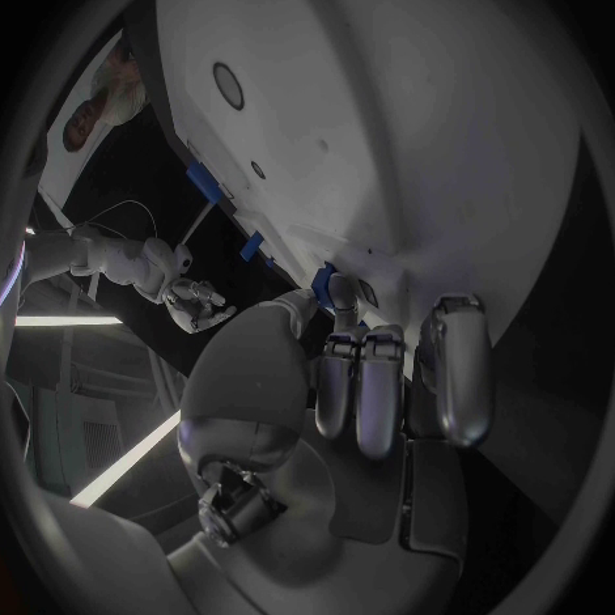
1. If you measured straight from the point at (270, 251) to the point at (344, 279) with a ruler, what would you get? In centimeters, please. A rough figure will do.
Roughly 20cm.
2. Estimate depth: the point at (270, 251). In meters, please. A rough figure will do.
Roughly 0.29m.
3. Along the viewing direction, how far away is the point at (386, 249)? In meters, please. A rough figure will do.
Roughly 0.07m.
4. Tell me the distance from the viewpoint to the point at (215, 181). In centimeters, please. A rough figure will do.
Roughly 21cm.
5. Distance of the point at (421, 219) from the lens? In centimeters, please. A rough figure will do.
Roughly 5cm.
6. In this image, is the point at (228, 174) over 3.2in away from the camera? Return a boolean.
True
